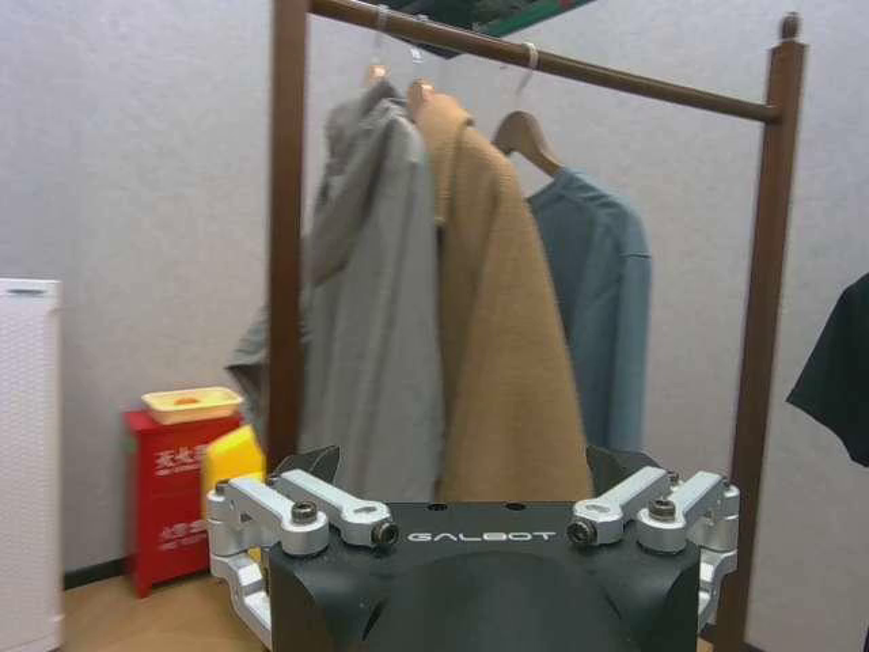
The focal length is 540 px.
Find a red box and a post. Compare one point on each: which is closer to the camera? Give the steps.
Red box: at (167, 522), depth ≈ 170.5 cm
Post: at (291, 281), depth ≈ 66.8 cm
Compare the depths: 66.8 < 170.5
Closer to the camera: post
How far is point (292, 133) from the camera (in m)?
0.65
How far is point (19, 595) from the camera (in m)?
1.29
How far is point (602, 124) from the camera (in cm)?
163.6
